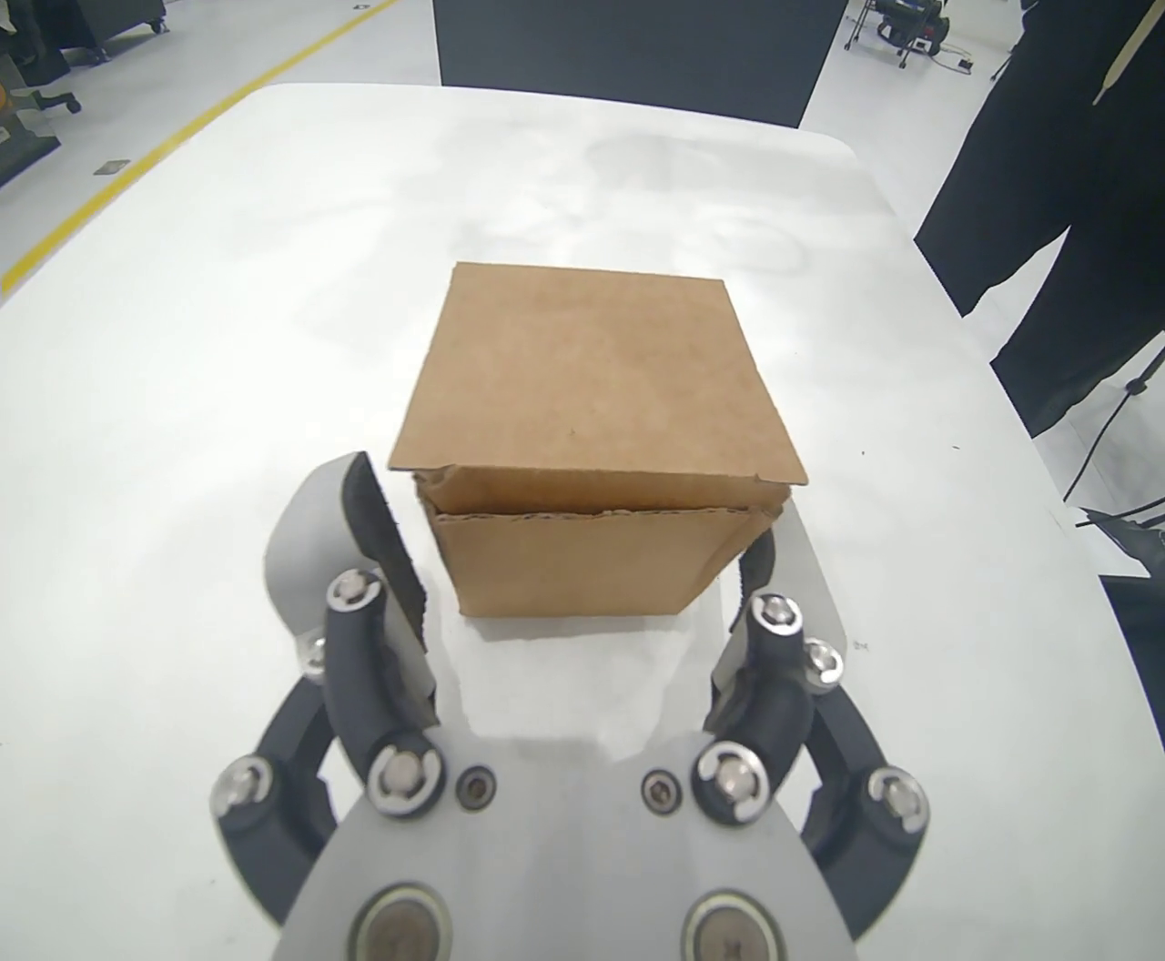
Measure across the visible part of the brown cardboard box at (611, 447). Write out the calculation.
Real size ≈ 7.8 cm
Opposite edges: (399, 435), (798, 458)
Size in pixels = √((798 − 399)² + (458 − 435)²) = 400 px
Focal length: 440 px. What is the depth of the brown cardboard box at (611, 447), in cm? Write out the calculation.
Distance = focal length × real size ÷ size in pixels = 440 × 7.8 ÷ 400 = 8.6 cm
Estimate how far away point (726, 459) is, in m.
0.084
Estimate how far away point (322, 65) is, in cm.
223.6
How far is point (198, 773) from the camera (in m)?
0.125
